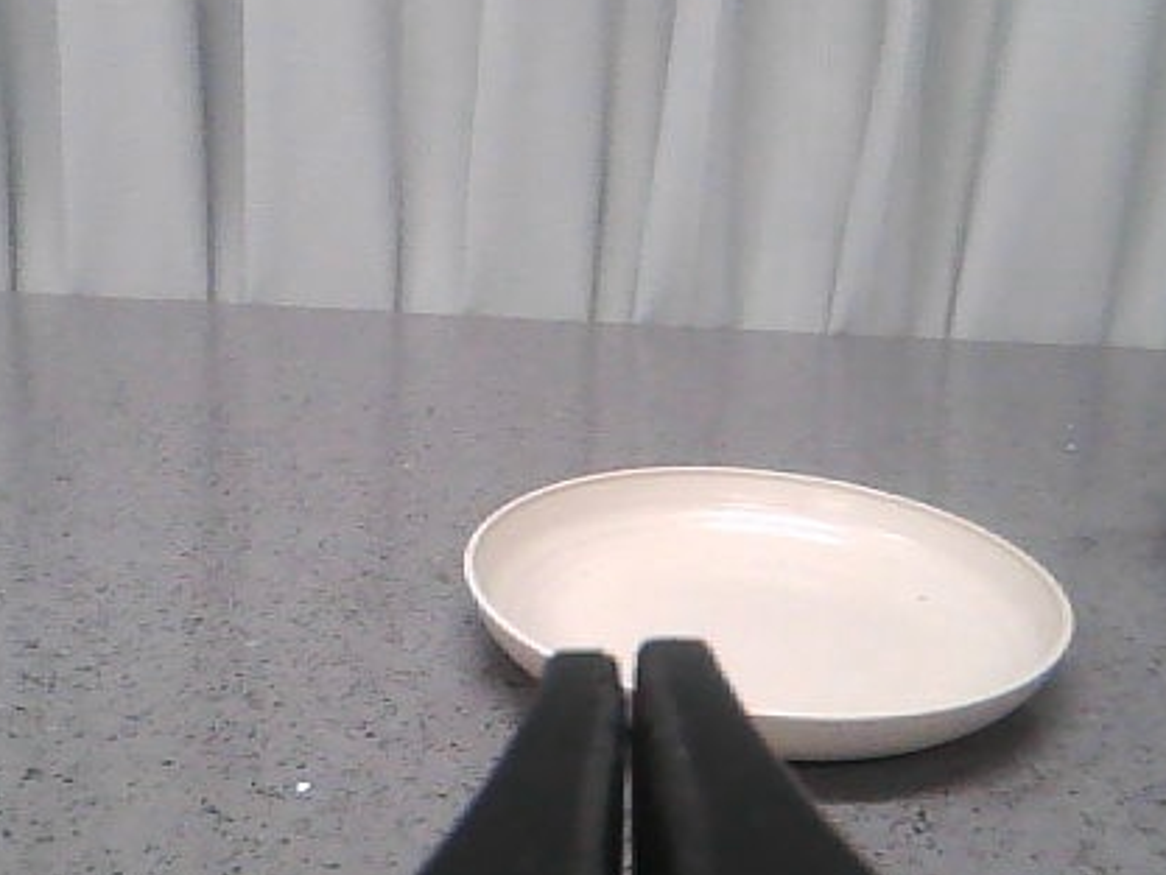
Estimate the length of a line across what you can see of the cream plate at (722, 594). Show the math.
Actual size: about 19.3 cm
Opposite edges: (478, 528), (1045, 682)
Size in the image = sqrt((1045 - 478)^2 + (682 - 528)^2) = 588 px
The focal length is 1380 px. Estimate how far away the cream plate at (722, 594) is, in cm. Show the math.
Depth = focal length * actual size / size in the image = 1380 * 19.3 / 588 = 45.3 cm
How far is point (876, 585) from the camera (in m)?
0.497
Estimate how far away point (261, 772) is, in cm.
37.3
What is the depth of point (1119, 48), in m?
0.883
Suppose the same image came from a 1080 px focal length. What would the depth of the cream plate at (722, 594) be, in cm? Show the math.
Depth = focal length * actual size / size in the image = 1080 * 19.3 / 588 = 35.4 cm
